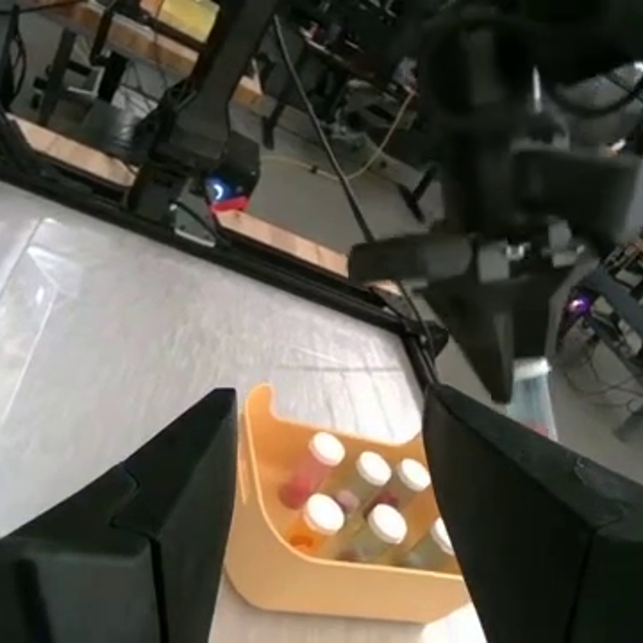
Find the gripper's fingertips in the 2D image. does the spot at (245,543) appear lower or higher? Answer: lower
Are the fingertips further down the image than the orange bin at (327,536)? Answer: no
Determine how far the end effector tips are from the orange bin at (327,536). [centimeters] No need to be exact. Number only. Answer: 28
